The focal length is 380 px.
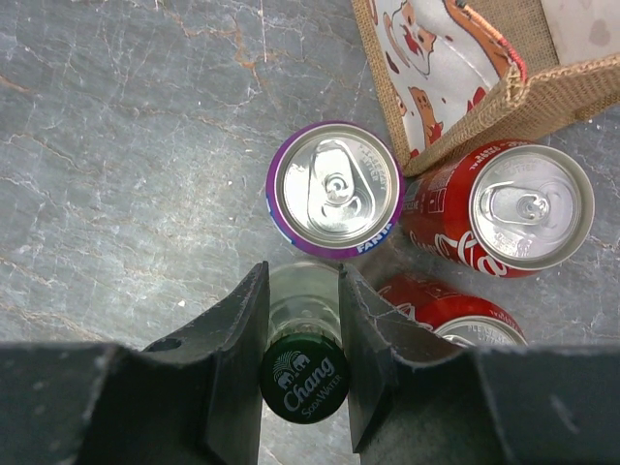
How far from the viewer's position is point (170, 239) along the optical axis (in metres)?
0.281

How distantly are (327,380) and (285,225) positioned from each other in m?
0.078

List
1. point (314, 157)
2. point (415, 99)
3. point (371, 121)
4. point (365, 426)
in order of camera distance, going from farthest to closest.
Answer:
1. point (371, 121)
2. point (415, 99)
3. point (314, 157)
4. point (365, 426)

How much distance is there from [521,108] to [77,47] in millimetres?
301

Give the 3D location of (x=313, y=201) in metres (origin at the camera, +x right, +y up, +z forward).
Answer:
(0.002, 0.014, 0.165)

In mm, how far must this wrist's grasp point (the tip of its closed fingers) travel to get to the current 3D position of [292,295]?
9

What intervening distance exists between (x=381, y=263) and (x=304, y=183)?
13.2 cm

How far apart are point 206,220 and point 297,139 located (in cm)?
13.9

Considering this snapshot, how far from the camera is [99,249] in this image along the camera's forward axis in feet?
0.926

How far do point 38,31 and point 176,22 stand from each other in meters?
0.104

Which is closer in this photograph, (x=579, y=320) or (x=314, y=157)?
(x=314, y=157)

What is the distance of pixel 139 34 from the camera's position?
27.7 cm

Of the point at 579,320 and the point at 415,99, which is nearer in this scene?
the point at 415,99

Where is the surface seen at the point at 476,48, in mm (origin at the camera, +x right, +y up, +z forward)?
(60, 67, 135)

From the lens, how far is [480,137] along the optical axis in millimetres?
186

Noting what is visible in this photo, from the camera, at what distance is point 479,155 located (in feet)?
0.560

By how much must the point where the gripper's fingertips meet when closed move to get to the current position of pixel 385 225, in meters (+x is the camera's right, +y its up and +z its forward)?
(0.034, 0.021, 0.015)

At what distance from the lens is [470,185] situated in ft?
0.535

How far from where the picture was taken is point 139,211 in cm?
28.1

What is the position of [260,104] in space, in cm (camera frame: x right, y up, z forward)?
(-3.6, 9.5, 27.6)

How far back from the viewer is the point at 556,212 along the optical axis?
0.530 feet

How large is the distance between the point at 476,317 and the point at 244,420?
12.6 cm

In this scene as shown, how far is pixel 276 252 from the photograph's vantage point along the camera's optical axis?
0.279 metres

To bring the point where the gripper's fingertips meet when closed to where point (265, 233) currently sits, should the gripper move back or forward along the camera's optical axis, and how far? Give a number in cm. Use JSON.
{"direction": "forward", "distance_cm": 12.9}

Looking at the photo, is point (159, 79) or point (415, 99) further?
point (159, 79)

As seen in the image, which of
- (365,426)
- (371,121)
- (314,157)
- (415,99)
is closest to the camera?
(365,426)

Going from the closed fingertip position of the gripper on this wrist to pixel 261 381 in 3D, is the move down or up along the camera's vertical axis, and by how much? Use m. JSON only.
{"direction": "down", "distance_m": 0.021}
